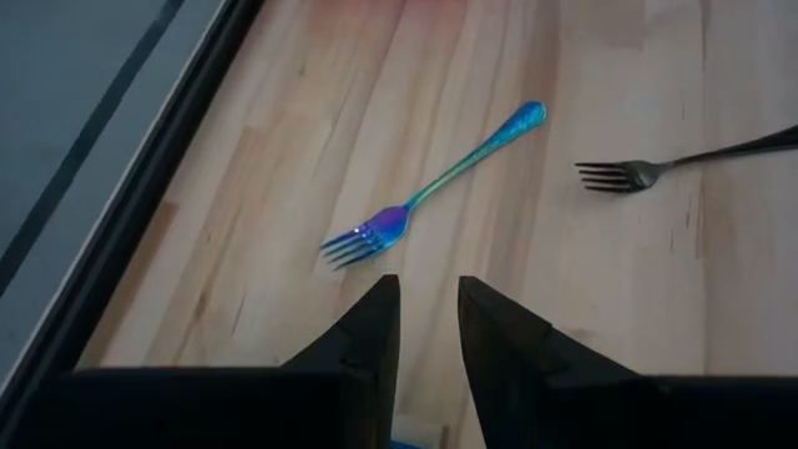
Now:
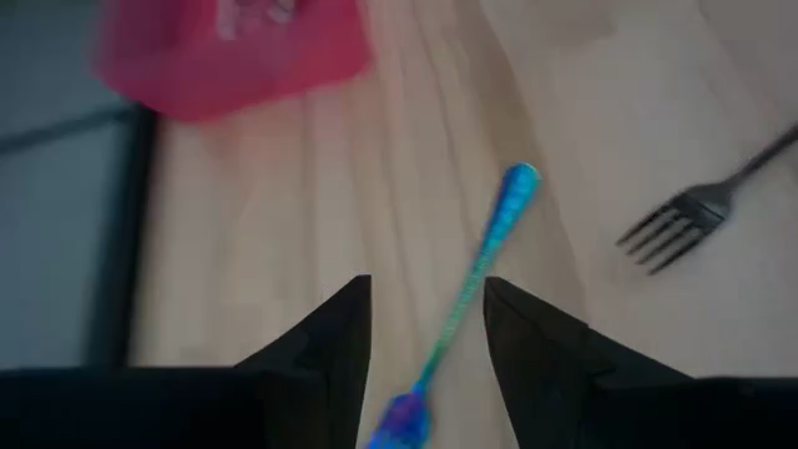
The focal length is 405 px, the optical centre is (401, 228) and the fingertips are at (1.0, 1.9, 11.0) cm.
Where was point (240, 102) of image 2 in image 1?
out of view
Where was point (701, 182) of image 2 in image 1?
[643, 159]
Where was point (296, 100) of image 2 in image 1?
[394, 8]
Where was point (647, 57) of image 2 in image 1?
[654, 71]
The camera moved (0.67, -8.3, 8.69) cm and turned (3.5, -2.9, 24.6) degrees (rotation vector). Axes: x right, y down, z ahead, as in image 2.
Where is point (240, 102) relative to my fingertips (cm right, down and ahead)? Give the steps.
Match in image 1: out of view, so can't triangulate
Depth ≈ 29.9 cm
Right of the camera = (x − centre x) × depth / focal length = (240 − 401) × 29.9 / 405 = -11.9 cm
Down from the camera = (y − centre y) × depth / focal length = (102 − 228) × 29.9 / 405 = -9.3 cm
From the fingertips = (right, down, depth) − fingertips = (-11.9, -9.3, 29.9) − (1.0, 1.9, 11.0) = (-12.9, -11.2, 18.9) cm
Between the fingers? no
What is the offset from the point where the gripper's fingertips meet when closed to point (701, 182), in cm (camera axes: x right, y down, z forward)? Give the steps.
Match in image 1: (643, 159)
Lens distortion: small
Without the rotation = (643, 159) rotated by (-3.5, 2.9, -24.6) degrees = (620, 82)
Shift in y = 82 − 182 = -100 px
Pixels from centre = 82 − 228 = -146 px
Depth = (focal length × move down − pixels from centre × move ahead) / shift = (405 × (-8.3) − (-146) × 8.69) / (-100) = (-3361.5 − (-1268.74)) / (-100) = -2092.76 / (-100) = 20.9 cm
Right of the camera ≈ 15.7 cm
Down from the camera ≈ -2.4 cm
From the fingertips = (right, down, depth) − fingertips = (15.7, -2.4, 20.9) − (1.0, 1.9, 11.0) = (14.7, -4.3, 9.9) cm
Between the fingers? no
